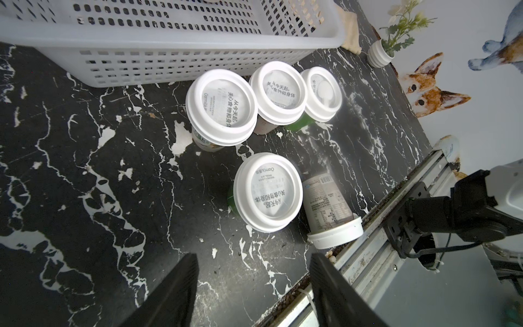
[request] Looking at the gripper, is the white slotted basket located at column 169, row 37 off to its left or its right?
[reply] Left, no doubt.
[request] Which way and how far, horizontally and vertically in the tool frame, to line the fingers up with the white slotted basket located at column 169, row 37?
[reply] Move the gripper 6.3 cm left and 10.2 cm up.
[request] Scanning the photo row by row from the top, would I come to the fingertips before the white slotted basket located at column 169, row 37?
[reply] No.
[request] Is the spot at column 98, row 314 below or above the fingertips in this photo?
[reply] In the photo, the spot at column 98, row 314 is below the fingertips.
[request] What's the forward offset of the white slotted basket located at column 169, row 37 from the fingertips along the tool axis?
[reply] Around 9.5 cm forward.
